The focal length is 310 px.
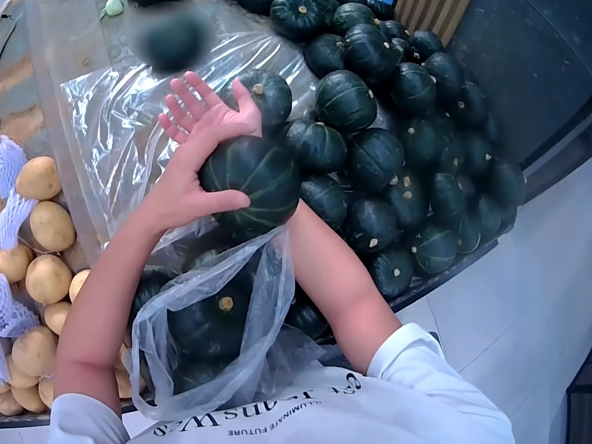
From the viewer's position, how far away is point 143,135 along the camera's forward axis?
0.379 m

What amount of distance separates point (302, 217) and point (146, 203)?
0.569 feet

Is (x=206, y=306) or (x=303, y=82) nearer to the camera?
(x=206, y=306)

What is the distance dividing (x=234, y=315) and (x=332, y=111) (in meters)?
0.288

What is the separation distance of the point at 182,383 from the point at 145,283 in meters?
0.126

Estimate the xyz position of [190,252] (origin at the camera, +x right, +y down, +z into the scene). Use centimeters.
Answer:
(-14.8, 4.2, 40.8)

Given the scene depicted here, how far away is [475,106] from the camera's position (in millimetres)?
504

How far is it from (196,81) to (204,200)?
0.578 ft

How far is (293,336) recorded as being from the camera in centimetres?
38.7

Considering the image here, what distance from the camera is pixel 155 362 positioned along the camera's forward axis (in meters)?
0.274

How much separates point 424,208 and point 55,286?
1.882 ft

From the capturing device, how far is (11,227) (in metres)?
0.275

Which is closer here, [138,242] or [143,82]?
[138,242]

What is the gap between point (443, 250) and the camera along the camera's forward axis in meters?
0.471

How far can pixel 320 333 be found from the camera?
0.408 meters

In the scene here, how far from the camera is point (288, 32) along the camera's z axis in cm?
43.1

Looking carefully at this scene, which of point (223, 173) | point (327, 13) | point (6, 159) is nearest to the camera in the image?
point (223, 173)

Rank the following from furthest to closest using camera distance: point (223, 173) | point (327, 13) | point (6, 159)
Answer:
point (327, 13) → point (6, 159) → point (223, 173)

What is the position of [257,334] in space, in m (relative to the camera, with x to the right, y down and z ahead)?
(-0.037, 0.118, 0.303)

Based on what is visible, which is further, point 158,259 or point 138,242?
point 158,259

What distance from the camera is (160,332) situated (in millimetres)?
274

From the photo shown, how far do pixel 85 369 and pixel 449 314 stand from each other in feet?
5.182

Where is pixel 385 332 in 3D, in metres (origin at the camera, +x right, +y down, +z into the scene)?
(0.102, 0.117, 0.308)
